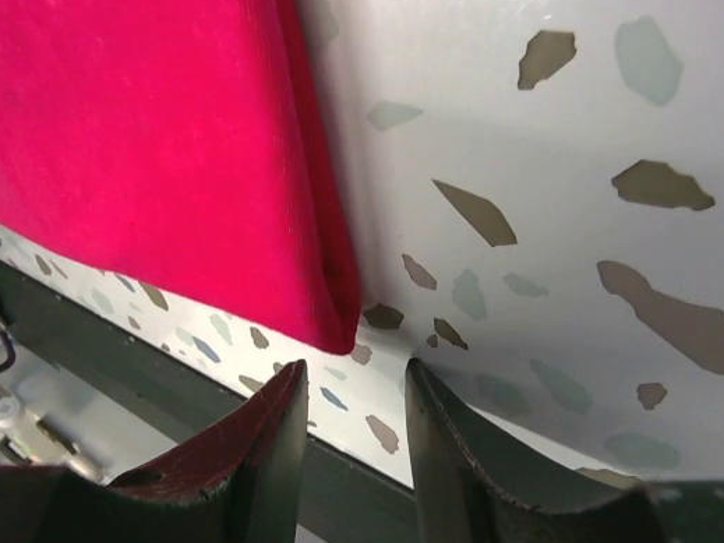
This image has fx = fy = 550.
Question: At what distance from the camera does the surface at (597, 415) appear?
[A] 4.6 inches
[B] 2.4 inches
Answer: A

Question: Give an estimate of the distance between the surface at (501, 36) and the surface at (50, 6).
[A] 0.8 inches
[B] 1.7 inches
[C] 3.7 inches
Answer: C

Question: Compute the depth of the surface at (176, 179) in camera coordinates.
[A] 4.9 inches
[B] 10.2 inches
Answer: A

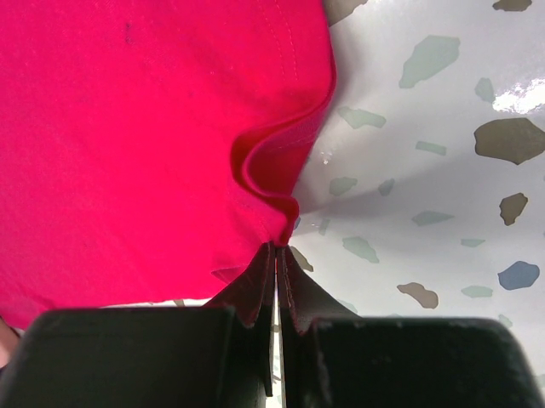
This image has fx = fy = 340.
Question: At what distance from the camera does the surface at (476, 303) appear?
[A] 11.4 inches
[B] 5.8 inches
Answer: B

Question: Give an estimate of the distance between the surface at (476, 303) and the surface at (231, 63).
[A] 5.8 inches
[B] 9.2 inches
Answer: A

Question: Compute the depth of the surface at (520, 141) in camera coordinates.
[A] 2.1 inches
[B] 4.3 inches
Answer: B

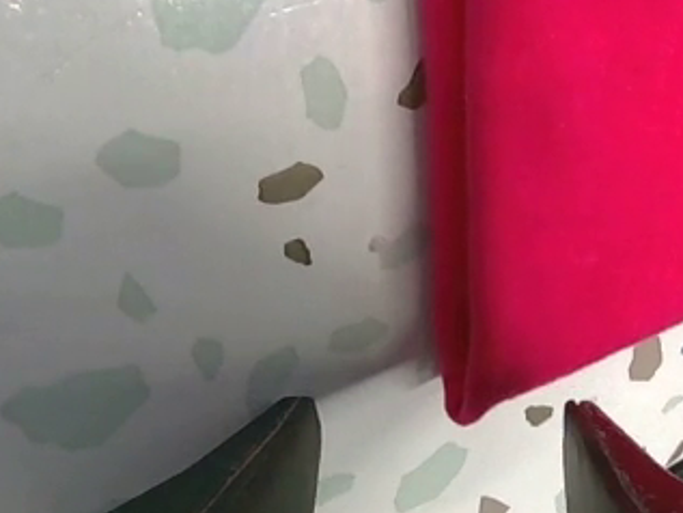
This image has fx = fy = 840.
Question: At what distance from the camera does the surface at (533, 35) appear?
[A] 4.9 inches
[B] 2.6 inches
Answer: A

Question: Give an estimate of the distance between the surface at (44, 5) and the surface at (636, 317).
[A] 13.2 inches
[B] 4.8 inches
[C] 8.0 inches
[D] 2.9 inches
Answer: B

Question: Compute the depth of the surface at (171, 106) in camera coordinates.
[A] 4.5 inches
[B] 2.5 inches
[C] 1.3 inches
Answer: A

